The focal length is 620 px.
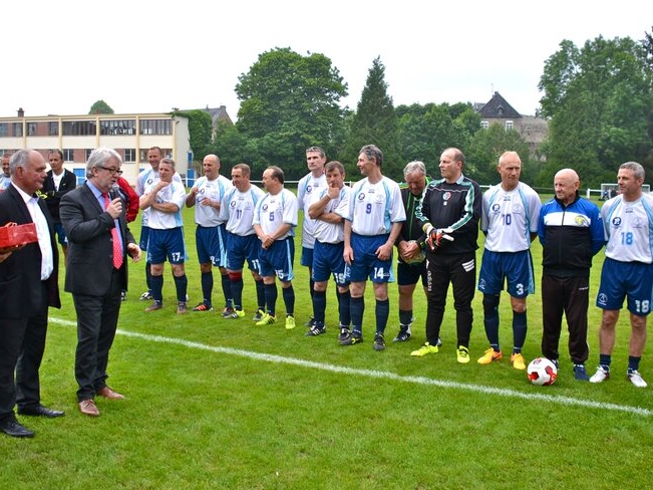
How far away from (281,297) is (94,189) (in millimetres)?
5685

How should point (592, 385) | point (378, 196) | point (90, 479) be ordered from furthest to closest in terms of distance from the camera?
1. point (378, 196)
2. point (592, 385)
3. point (90, 479)

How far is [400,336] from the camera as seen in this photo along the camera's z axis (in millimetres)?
8104

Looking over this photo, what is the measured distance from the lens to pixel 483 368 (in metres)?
6.93

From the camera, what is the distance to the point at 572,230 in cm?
646

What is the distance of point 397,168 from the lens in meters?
61.3

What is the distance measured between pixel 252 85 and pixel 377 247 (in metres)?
67.2

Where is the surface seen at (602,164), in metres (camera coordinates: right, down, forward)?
(26.69, -7.82, 60.16)

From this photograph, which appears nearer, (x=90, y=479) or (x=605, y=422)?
(x=90, y=479)

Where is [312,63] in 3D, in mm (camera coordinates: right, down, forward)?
(-1620, -20723, 70544)

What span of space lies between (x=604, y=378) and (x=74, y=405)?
5278mm

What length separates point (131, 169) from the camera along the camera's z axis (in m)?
68.8

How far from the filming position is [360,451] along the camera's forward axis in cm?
469

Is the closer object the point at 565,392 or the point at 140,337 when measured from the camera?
the point at 565,392

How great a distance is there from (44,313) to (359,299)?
3824mm

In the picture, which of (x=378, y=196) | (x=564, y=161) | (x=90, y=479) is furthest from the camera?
(x=564, y=161)

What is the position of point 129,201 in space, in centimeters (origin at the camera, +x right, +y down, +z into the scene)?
(-197, -44, 615)

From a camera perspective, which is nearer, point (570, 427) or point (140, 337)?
point (570, 427)

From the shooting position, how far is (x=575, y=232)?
21.2ft

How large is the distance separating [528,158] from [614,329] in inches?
2493

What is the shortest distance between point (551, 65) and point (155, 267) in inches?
2866

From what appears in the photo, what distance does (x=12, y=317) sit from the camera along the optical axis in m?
4.69

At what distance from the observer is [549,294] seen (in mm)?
6683
